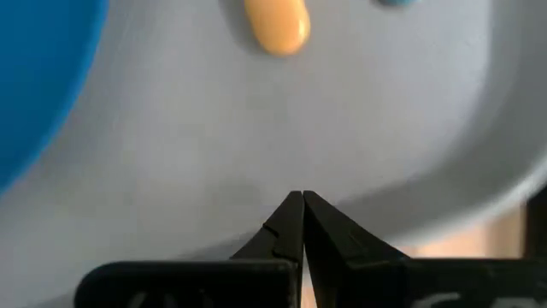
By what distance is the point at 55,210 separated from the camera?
10.6cm

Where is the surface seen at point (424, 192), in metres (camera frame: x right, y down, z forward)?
(0.068, 0.017, 0.127)

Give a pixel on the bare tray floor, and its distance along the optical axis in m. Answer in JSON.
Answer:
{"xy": [255, 136], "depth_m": 0.112}

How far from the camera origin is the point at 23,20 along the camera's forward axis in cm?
8.4

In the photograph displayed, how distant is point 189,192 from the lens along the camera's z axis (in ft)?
0.369

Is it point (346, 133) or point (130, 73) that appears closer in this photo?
point (130, 73)

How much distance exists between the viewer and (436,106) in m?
0.124

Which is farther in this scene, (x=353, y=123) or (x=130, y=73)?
(x=353, y=123)

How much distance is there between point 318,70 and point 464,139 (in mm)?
80

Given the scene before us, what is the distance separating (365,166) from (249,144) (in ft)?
0.172

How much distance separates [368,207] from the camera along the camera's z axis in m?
0.126

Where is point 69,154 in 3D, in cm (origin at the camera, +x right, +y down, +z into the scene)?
(-7.5, 0.0, 10.1)

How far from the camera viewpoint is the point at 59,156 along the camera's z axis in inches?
3.95

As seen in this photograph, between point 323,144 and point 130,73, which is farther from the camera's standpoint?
point 323,144

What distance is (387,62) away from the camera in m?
0.114

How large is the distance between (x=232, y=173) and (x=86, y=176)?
55 mm

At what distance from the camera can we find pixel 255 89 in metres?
0.107

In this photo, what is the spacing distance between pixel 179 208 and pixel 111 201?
2.6 cm
